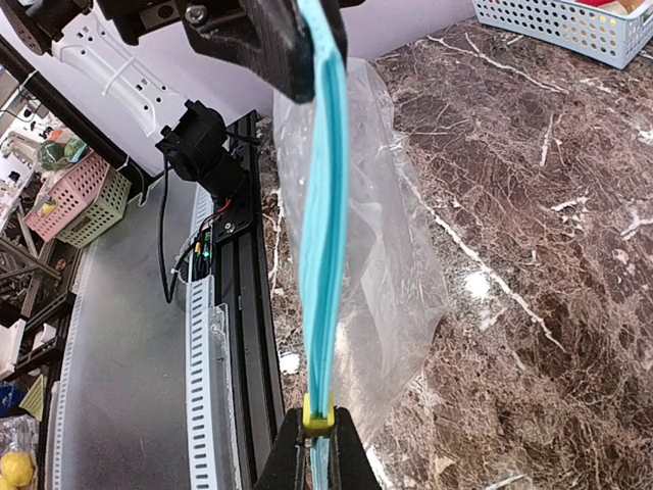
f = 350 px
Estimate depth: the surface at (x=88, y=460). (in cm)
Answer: Roughly 37.4 cm.
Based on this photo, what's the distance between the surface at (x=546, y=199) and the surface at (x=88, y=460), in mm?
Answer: Roughly 669 mm.
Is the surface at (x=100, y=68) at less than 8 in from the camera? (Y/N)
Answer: N.
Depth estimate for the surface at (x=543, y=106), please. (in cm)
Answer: Roughly 32.9 cm.
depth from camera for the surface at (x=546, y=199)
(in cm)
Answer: Roughly 27.8 cm.
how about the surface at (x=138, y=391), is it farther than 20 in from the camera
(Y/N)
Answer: N.
